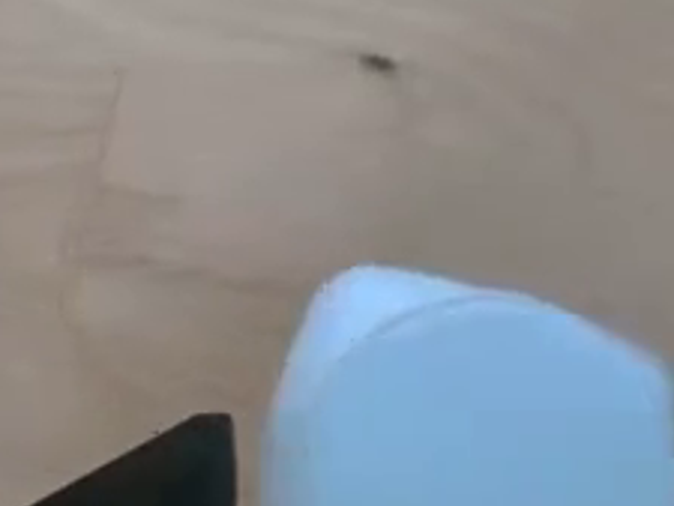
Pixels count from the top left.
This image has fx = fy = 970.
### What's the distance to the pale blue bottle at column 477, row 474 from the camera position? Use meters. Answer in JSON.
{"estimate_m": 0.098}

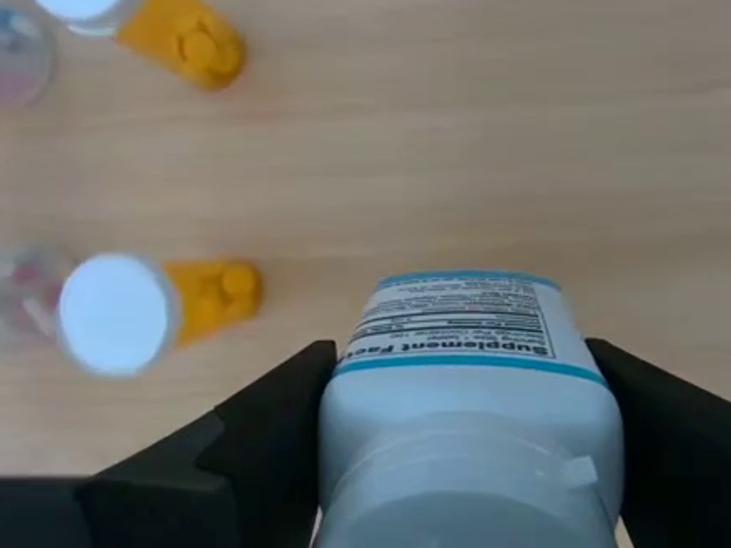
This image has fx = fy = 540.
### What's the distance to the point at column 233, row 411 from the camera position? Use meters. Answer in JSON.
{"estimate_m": 0.076}

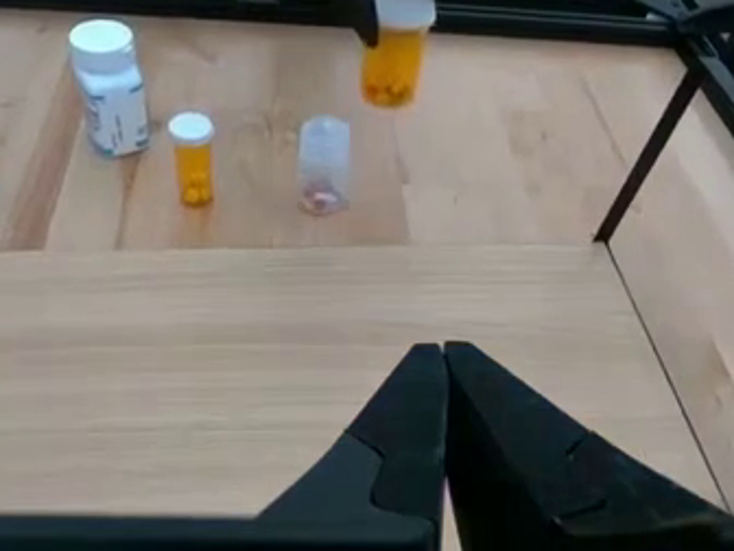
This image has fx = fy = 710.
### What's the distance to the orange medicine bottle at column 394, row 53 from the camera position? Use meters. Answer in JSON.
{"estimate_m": 0.447}

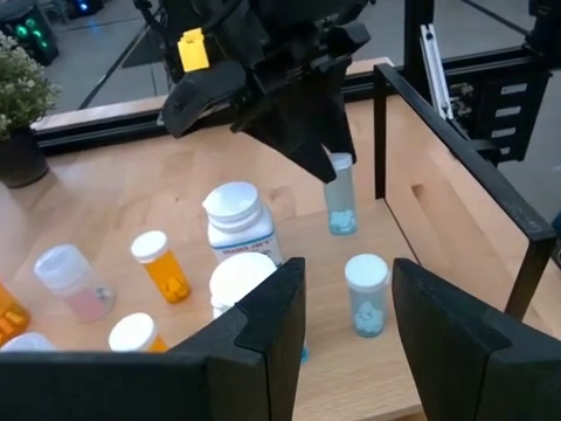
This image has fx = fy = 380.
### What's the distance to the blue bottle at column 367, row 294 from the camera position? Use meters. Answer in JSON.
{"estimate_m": 0.229}

